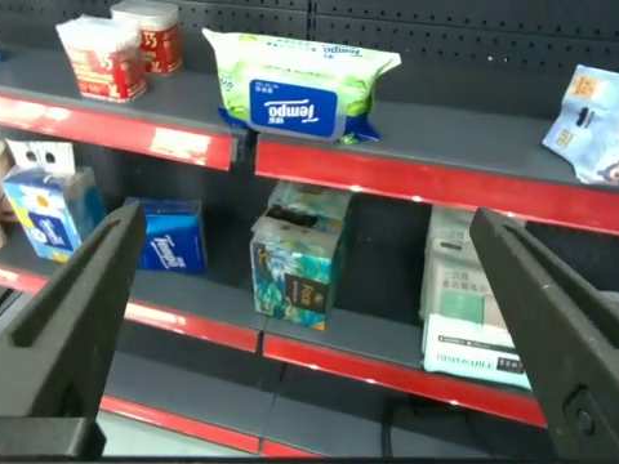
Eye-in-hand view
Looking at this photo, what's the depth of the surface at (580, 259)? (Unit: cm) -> About 84.4 centimetres.
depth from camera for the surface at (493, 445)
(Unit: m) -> About 0.981 metres.
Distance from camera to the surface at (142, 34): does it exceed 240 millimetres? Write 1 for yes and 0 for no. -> 1
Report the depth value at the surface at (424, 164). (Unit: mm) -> About 468 millimetres.
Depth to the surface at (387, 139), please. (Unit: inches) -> About 19.6 inches.
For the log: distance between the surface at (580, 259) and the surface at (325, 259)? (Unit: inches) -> About 20.8 inches.
